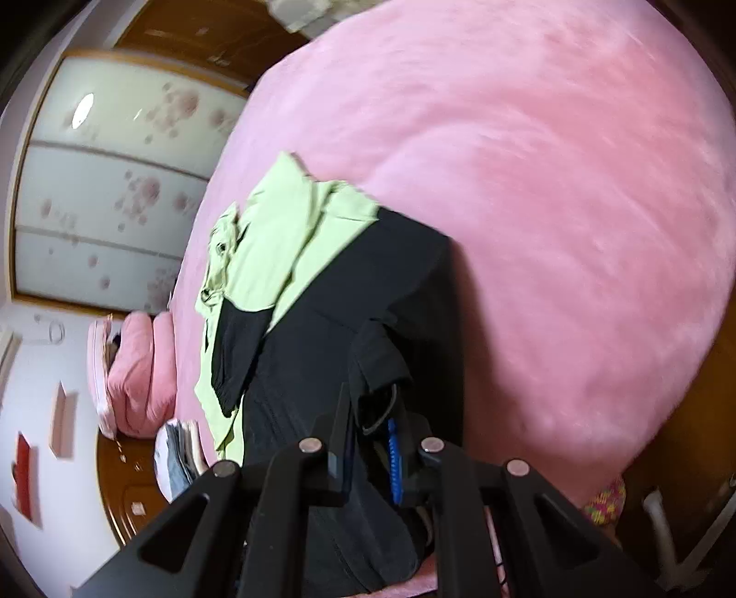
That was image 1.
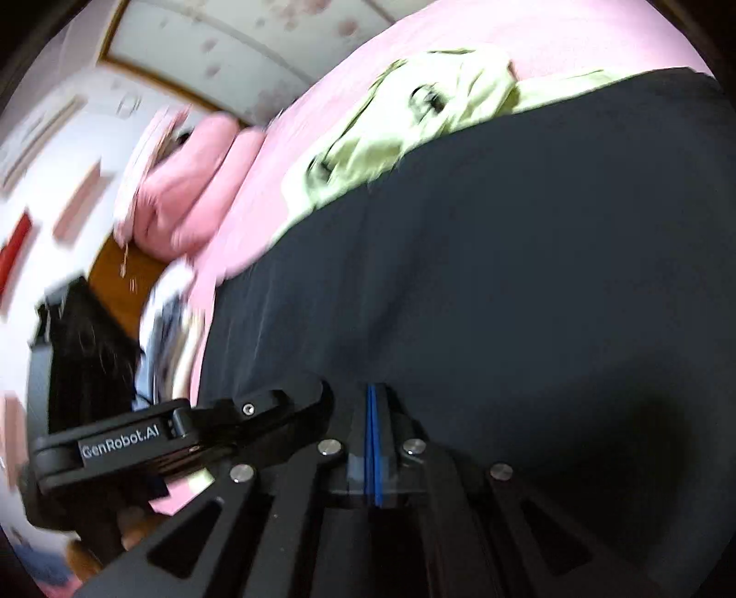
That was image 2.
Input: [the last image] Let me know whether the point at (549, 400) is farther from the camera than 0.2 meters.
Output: No.
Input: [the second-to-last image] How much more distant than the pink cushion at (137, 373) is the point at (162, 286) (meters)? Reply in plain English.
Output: The front-to-back separation from the pink cushion at (137, 373) back to the point at (162, 286) is 0.963 meters.
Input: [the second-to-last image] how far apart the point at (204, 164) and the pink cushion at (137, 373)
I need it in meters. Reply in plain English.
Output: As the crow flies, the point at (204, 164) to the pink cushion at (137, 373) is 1.548 meters.
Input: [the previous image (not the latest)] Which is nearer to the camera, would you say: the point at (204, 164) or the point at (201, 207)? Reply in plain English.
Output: Depth-wise, of the point at (204, 164) and the point at (201, 207), the nearer is the point at (201, 207).
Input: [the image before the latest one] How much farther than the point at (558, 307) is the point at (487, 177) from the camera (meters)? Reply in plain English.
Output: How much farther the point at (487, 177) is than the point at (558, 307) from the camera: 0.036 meters.
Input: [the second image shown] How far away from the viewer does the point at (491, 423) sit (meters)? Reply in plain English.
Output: The point at (491, 423) has a depth from the camera of 0.098 meters.
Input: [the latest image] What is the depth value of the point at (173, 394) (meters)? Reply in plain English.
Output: The range from the camera to the point at (173, 394) is 0.436 meters.
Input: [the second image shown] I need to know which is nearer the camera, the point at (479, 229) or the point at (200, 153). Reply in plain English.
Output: Of the point at (479, 229) and the point at (200, 153), nearest the camera position is the point at (479, 229).
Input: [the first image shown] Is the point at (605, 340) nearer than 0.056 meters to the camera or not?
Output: No.
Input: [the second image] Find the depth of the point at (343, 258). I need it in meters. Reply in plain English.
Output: The scene depth at the point at (343, 258) is 0.183 meters.
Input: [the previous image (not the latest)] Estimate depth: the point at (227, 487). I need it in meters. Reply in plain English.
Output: The distance from the camera to the point at (227, 487) is 0.056 meters.
